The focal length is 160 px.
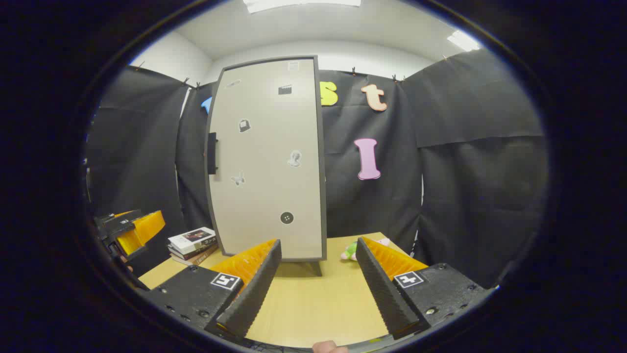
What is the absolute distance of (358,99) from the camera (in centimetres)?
106.0

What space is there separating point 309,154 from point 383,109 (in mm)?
972

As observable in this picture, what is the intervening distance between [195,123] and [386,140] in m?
1.499

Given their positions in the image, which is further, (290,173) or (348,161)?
(348,161)

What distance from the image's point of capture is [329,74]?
107.3 centimetres

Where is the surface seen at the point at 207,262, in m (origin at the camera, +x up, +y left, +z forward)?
(-0.482, 0.556, 0.567)

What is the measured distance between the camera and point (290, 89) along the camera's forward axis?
0.452m

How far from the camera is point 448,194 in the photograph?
77.3cm

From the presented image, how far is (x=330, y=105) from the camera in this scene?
1.051 metres

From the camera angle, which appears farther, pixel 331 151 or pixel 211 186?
pixel 331 151

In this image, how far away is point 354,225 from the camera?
1.082 metres

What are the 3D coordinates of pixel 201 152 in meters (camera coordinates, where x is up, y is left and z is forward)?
(0.227, 0.833, 0.927)

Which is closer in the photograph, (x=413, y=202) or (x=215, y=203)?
(x=215, y=203)

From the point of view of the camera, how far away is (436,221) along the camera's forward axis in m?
0.869

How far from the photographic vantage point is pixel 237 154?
1.514 ft

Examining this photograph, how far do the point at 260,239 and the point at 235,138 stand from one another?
393 mm

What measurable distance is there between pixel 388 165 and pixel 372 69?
110.4cm

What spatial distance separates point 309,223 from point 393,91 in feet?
4.437

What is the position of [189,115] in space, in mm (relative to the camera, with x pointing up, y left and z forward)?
(617, 1059, 901)

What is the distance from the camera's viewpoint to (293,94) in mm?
453

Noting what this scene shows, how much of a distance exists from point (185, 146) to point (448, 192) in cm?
194.4
